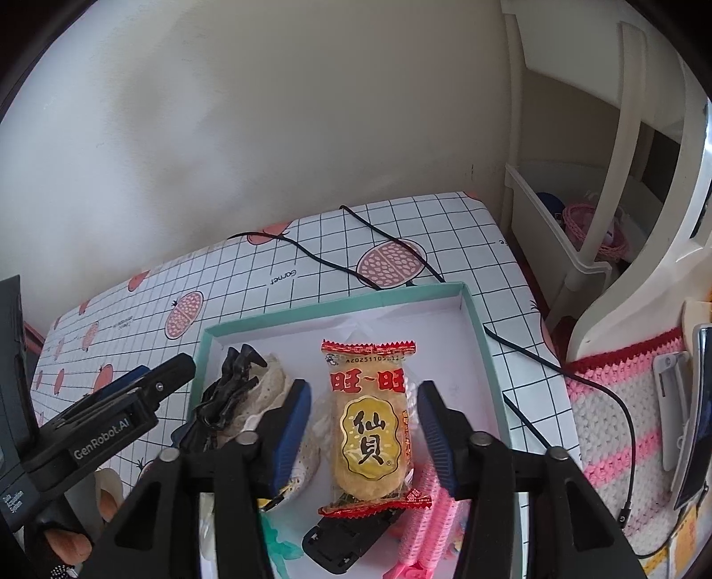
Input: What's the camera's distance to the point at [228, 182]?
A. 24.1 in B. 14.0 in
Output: B
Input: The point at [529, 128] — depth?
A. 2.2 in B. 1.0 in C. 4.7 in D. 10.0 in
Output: D
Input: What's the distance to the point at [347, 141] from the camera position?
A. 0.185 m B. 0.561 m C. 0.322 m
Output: C
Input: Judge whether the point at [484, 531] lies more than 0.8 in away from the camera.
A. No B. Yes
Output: B
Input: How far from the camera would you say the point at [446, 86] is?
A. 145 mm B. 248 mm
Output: B
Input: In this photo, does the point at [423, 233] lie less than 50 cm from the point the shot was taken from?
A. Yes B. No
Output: A
